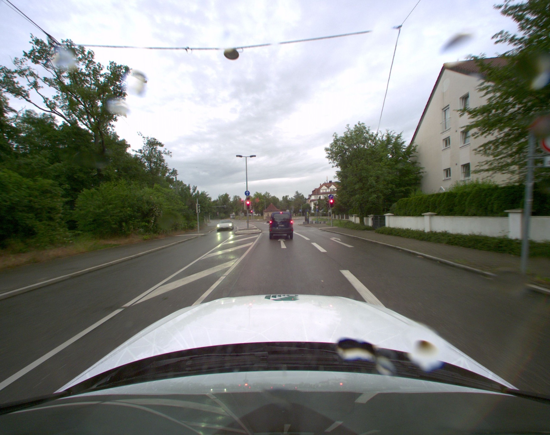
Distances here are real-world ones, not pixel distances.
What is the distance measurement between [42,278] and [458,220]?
51.4 ft

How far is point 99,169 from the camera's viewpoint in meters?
28.8

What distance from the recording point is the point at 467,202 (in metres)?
9.45

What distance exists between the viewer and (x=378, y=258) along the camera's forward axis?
7164mm

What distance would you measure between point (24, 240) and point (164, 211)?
10226 mm

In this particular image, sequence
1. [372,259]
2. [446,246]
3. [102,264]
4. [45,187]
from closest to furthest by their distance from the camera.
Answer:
[372,259]
[102,264]
[446,246]
[45,187]

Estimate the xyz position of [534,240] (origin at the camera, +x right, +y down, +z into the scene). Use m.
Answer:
(8.51, 0.79, 6.85)

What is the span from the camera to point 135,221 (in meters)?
16.7

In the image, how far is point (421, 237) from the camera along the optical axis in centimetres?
1060

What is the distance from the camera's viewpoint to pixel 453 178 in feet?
57.1

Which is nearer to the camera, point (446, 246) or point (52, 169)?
point (446, 246)

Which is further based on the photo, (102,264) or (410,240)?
(410,240)

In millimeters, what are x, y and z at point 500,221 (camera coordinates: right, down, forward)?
(8437, 205, 7835)

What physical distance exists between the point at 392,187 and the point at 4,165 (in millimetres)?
27899

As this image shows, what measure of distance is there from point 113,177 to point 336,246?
2848cm

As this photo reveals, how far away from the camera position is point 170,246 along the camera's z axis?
1284 centimetres

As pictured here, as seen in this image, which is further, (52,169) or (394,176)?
(394,176)

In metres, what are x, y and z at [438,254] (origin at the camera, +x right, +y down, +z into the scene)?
(5.47, 1.30, 7.03)

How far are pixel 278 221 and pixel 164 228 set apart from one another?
1281cm

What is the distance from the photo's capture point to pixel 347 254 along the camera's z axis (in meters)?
8.07

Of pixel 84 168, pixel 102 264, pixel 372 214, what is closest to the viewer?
pixel 102 264

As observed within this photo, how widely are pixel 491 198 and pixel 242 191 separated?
19397mm

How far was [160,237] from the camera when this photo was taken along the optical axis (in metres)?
18.4
